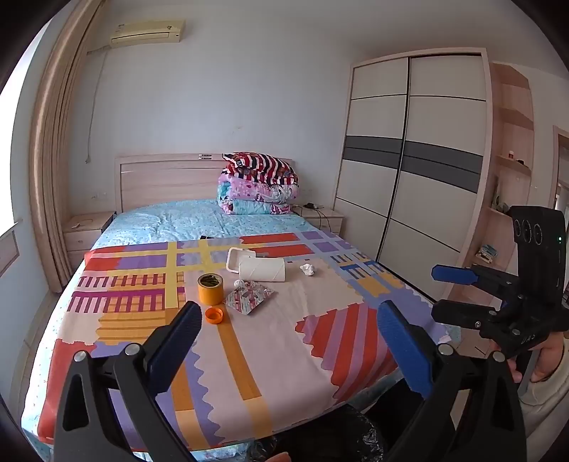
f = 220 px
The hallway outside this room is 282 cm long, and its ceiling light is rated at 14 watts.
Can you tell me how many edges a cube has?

Twelve edges

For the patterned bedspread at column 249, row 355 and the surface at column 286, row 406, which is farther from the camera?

The patterned bedspread at column 249, row 355 sits farther back.

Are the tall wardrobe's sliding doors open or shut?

The wardrobe's sliding doors look shut.

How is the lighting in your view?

Bright, with daylight coming from the left

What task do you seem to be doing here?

Picking up or tidying small items on a bed

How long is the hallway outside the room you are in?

282 cm

